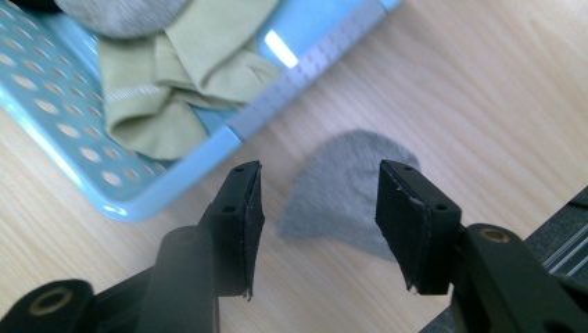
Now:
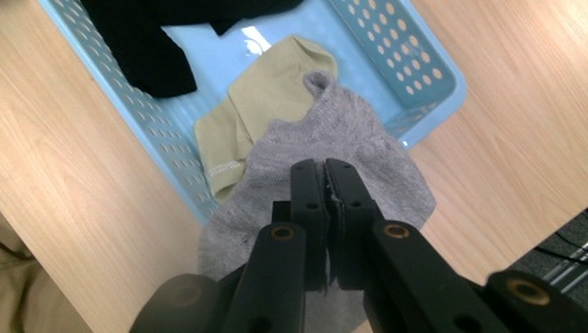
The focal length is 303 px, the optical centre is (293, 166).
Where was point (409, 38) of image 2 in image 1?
out of view
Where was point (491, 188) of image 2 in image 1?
[530, 96]
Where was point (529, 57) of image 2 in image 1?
out of view
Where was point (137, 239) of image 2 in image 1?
[41, 213]
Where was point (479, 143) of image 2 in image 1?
[508, 32]
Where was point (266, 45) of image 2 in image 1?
out of view
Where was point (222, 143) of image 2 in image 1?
[131, 63]
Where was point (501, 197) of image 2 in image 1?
[546, 108]
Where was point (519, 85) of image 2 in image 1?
out of view
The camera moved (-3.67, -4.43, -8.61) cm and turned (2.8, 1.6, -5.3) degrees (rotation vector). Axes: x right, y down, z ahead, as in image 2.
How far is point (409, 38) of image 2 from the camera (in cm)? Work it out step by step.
Match in image 1: out of view, so can't triangulate
Depth ≈ 22.7 cm
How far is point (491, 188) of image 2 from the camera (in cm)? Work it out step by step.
Match in image 1: (530, 96)
Lens distortion: small
Corrected for the turn = (530, 96) rotated by (-2.8, -1.6, 5.3) degrees = (519, 134)
Shift in y = 134 − 188 = -54 px
Pixels from centre = 134 − 166 = -32 px
Depth = (focal length × move down − pixels from centre × move ahead) / shift = (303 × (-4.43) − (-32) × (-8.61)) / (-54) = (-1342.29 − 275.52) / (-54) = -1617.81 / (-54) = 30.0 cm
